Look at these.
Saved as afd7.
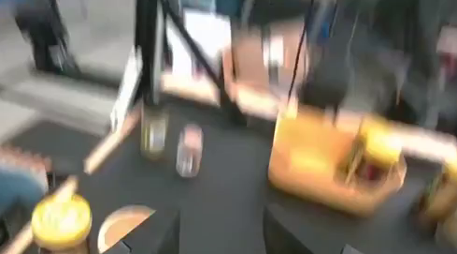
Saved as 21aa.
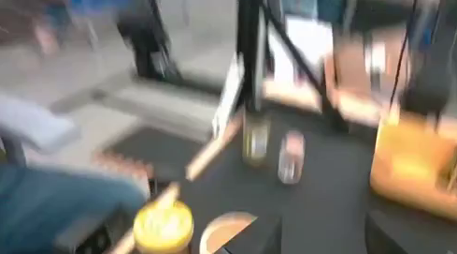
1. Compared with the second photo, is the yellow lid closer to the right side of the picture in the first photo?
no
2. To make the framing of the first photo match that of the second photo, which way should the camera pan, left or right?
left
